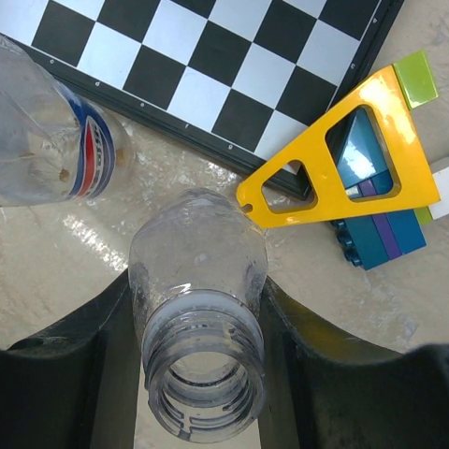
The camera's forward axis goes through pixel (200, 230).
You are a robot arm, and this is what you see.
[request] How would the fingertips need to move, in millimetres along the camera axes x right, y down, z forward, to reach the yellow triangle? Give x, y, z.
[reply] (145, -44, 96)
